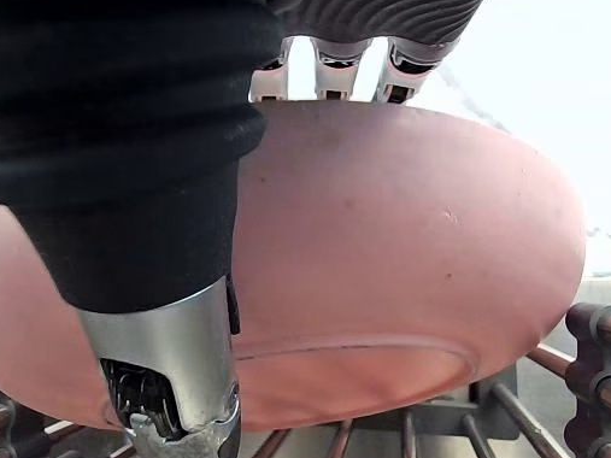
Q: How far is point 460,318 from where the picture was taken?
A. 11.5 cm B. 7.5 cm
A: A
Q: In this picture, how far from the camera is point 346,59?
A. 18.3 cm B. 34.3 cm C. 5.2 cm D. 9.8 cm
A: D
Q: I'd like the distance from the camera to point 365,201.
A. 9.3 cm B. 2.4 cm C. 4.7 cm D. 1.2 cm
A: A
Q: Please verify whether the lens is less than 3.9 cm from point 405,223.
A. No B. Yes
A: A
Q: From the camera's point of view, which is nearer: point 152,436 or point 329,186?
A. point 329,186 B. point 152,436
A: B
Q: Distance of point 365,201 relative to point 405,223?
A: 1.3 cm
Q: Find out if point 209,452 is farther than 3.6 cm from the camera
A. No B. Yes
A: B
